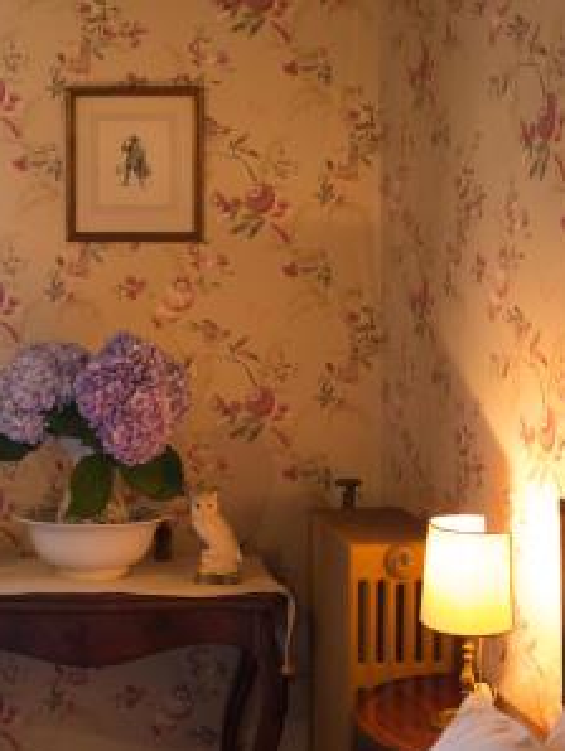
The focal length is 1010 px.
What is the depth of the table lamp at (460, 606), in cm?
170.7
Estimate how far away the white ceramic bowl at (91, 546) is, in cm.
236.5
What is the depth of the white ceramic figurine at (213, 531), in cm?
237.5
